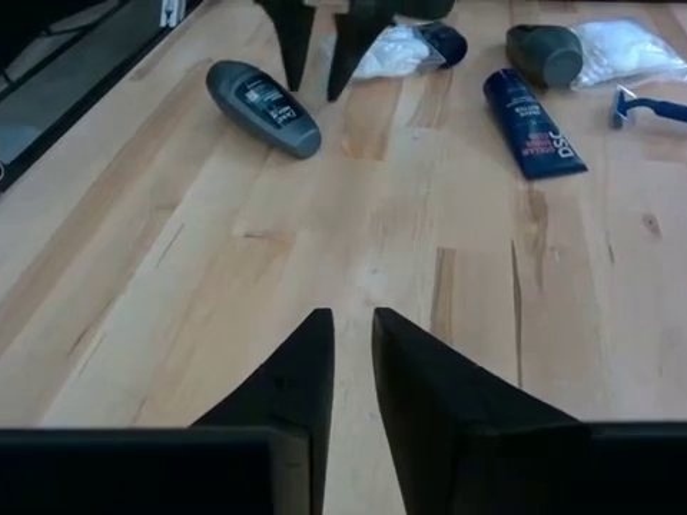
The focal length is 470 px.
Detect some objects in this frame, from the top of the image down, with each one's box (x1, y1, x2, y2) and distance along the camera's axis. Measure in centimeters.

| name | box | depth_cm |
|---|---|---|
| dark gray bottle | [507, 24, 584, 89] | 36.7 |
| dark gray bottle | [206, 60, 321, 159] | 34.2 |
| dark blue tube | [482, 69, 587, 180] | 32.7 |

